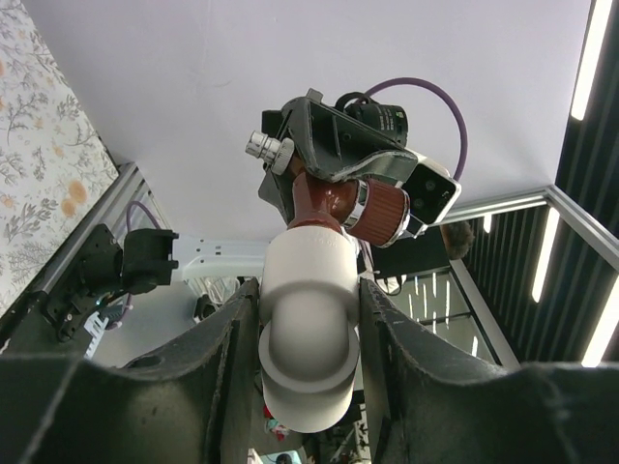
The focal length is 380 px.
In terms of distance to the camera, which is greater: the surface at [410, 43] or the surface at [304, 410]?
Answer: surface at [410, 43]
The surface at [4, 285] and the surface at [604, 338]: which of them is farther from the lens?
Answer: surface at [604, 338]
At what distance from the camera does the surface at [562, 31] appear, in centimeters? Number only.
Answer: 70.7
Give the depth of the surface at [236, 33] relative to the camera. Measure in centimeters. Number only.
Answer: 67.1
